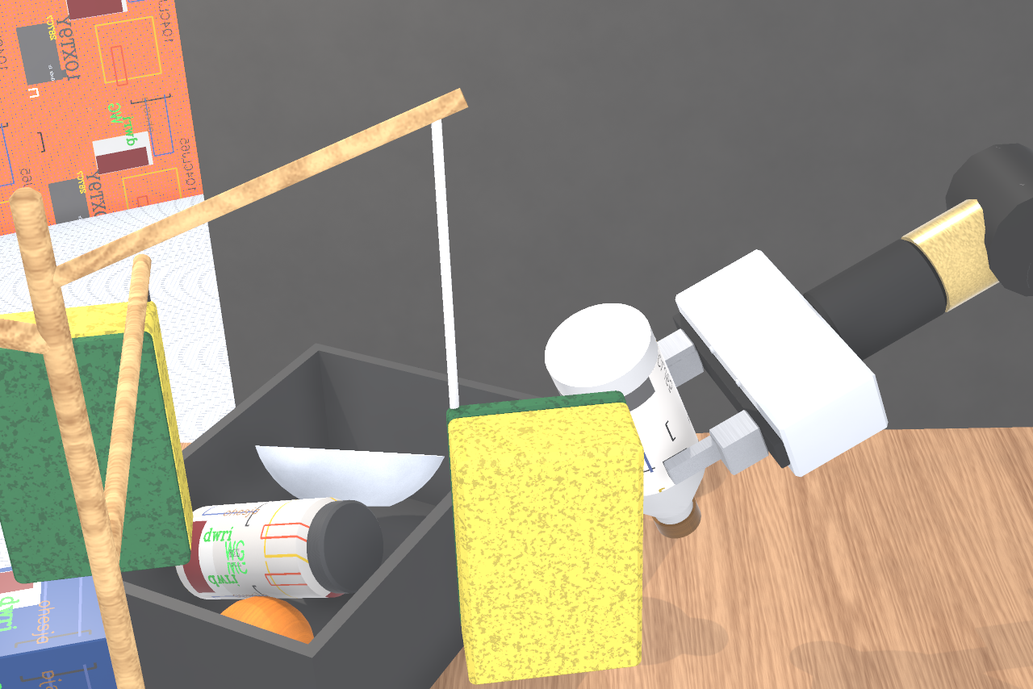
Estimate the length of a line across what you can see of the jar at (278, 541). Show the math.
True size ≈ 6.2 cm
Edges: (278, 501), (280, 598)
Size in the image = √((280 - 278)² + (598 - 501)²) = 97 px
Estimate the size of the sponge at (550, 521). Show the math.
True size ≈ 9.0 cm
Edges: (542, 398), (561, 674)
Size in the image = √((561 - 542)² + (674 - 398)²) = 277 px
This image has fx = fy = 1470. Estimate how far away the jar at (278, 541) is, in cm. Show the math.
Distance = focal length × true size / size in the image = 1470 × 6.2 / 97 = 94.0 cm
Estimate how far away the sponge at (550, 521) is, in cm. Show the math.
Distance = focal length × true size / size in the image = 1470 × 9.0 / 277 = 47.8 cm
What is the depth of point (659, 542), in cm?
109.8
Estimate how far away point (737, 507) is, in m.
1.133
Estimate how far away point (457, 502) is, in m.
0.432
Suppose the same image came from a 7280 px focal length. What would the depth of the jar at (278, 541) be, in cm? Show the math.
Distance = focal length × true size / size in the image = 7280 × 6.2 / 97 = 465.3 cm
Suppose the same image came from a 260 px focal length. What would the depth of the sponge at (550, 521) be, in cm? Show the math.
Distance = focal length × true size / size in the image = 260 × 9.0 / 277 = 8.4 cm
